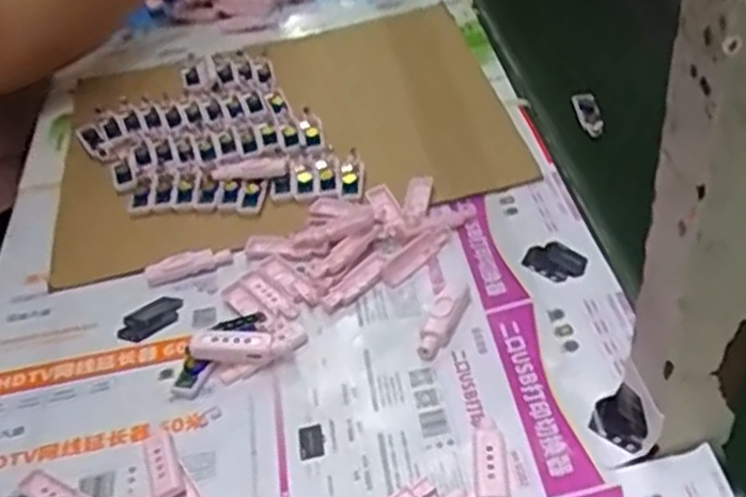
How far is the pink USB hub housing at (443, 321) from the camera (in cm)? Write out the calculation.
Endpoints: (461, 283), (422, 359)
Real size ≈ 5.0 cm
Size in the image = √((461 - 422)² + (359 - 283)²) = 85 px
Focal length ≈ 830 px
Distance from the camera = focal length × real size / size in the image = 830 × 5.0 / 85 = 48.8 cm
